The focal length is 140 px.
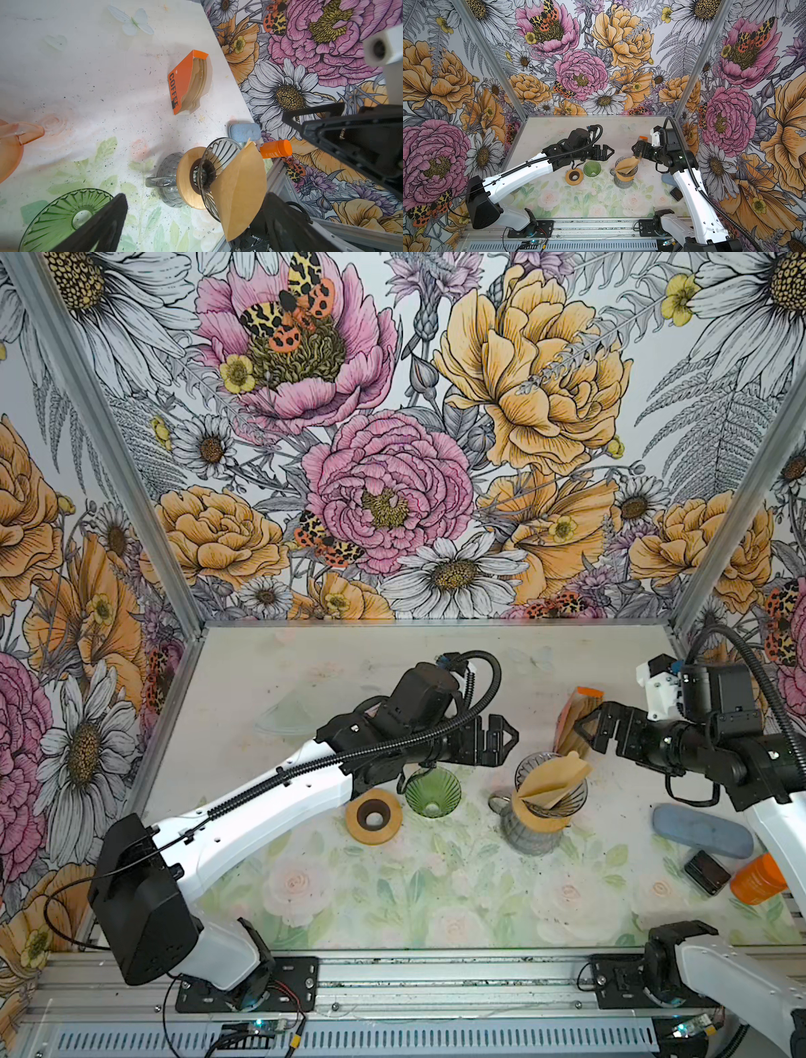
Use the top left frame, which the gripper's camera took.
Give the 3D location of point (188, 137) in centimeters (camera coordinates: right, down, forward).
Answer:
(-2.1, 4.1, 39.2)

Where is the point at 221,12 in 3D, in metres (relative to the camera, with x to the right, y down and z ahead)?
(0.109, -0.450, 0.629)

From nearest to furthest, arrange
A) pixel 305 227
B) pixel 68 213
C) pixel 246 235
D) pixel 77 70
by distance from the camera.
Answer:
1. pixel 305 227
2. pixel 68 213
3. pixel 77 70
4. pixel 246 235

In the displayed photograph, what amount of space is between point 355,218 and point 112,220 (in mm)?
801

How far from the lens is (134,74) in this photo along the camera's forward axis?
35.3cm

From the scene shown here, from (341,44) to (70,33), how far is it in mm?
688

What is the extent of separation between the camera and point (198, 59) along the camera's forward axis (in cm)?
33.5

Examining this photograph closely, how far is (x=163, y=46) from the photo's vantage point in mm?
429

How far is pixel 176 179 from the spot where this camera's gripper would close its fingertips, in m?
0.15

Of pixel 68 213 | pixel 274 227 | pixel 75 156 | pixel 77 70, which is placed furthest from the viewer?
pixel 77 70

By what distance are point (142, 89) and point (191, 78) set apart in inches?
5.03

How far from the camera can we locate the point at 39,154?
22.6cm

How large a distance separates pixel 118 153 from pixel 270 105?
1.887 ft

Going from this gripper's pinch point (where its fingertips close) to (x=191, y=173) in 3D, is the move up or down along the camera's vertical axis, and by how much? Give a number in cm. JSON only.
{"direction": "down", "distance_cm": 3.4}

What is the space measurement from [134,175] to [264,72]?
1.876 ft

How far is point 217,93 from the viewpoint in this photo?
510 mm

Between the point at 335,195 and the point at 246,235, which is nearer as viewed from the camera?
the point at 246,235

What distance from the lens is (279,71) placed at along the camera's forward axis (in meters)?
0.53

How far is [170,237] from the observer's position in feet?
0.98

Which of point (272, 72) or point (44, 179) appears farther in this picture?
point (272, 72)

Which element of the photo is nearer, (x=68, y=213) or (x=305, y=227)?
(x=305, y=227)

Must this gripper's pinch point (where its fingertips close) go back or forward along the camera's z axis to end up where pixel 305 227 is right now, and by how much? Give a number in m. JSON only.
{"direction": "back", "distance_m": 0.029}

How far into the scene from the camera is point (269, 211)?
0.306 feet

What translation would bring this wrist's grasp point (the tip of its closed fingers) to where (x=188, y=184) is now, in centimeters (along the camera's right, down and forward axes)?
(-1.3, 4.9, 14.3)

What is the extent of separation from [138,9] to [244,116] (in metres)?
0.48

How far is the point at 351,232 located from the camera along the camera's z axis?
1.673ft

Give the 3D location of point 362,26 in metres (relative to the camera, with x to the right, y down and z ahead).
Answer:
(0.433, -0.229, 0.369)
